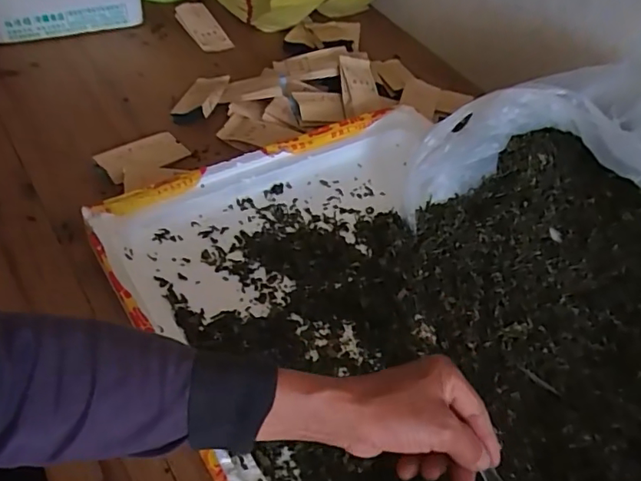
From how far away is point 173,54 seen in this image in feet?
2.629

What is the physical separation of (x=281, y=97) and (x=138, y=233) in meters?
0.286

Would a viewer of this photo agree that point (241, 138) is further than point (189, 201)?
Yes

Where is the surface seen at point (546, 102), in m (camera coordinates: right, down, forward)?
(0.227, -0.138, 0.551)

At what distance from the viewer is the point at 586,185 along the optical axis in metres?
0.635

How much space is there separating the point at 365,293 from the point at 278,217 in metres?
0.136

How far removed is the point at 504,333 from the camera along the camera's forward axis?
50.3 centimetres

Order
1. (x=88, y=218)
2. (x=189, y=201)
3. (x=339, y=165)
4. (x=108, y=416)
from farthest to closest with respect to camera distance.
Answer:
(x=339, y=165)
(x=189, y=201)
(x=88, y=218)
(x=108, y=416)

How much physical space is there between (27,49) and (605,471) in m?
0.847

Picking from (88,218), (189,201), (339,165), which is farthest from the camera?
(339,165)

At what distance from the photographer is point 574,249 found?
57.6 cm

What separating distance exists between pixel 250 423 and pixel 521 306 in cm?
30.6

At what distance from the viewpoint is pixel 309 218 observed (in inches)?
23.68

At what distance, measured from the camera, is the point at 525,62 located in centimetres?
79.4

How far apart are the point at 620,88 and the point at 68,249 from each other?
60.0cm

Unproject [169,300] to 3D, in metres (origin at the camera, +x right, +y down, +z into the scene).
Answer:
(-0.148, 0.059, 0.508)

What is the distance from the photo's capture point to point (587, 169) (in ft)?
2.128

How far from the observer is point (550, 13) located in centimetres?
74.6

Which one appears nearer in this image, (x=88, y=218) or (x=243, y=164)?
(x=88, y=218)

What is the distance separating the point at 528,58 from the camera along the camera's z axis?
0.789m

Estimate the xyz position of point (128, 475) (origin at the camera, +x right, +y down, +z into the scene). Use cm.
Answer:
(-15.9, 19.4, 42.0)

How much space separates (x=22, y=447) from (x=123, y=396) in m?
0.071

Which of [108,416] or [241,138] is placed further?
[241,138]
